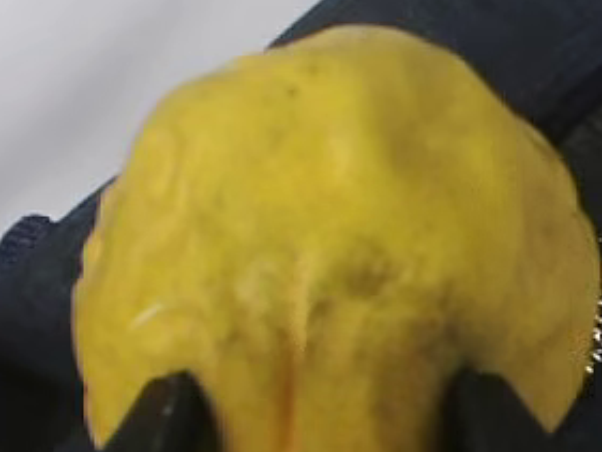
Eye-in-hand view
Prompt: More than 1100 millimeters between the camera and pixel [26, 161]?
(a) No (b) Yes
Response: a

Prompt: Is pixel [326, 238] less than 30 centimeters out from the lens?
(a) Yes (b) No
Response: a

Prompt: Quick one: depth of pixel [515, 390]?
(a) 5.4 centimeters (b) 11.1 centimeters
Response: b

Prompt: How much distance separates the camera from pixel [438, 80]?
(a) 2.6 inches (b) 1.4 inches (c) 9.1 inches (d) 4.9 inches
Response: d

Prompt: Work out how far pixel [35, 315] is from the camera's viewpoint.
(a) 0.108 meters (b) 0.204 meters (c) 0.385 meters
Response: b

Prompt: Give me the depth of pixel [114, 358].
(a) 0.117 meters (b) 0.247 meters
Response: a

